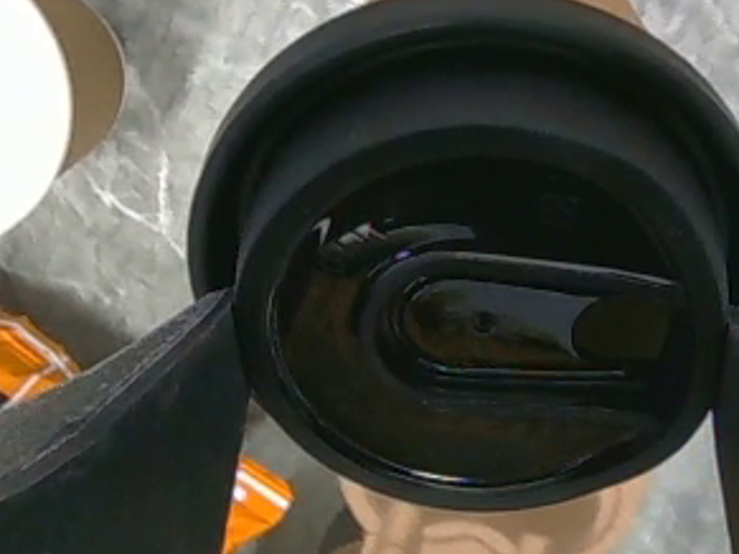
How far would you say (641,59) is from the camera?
0.13 m

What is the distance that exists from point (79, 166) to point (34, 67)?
10.4 cm

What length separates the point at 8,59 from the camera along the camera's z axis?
0.28m

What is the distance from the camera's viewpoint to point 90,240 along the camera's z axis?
394 mm

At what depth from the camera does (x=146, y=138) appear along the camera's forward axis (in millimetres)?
381

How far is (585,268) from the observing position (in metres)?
0.13

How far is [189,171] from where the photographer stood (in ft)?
1.26

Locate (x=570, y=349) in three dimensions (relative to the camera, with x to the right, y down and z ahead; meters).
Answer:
(0.029, 0.010, 0.141)

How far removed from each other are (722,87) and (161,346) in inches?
11.37

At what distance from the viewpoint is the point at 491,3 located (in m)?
0.13

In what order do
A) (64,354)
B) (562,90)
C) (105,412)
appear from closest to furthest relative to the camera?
(105,412) < (562,90) < (64,354)

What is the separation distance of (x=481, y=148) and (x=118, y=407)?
0.167ft

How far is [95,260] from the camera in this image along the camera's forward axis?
1.298 ft

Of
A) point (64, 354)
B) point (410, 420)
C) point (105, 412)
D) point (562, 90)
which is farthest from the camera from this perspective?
point (64, 354)

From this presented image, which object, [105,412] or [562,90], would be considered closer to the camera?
[105,412]

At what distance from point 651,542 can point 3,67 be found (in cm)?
29.8

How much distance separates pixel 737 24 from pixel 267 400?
0.896ft

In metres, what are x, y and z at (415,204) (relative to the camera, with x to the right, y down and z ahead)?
(0.006, -0.010, 0.133)

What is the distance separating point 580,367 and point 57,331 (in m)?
0.30

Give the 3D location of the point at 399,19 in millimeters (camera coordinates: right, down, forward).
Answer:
(4, -33, 127)

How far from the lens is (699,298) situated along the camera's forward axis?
0.426ft

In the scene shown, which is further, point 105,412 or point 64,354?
point 64,354

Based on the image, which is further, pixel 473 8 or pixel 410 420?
pixel 410 420
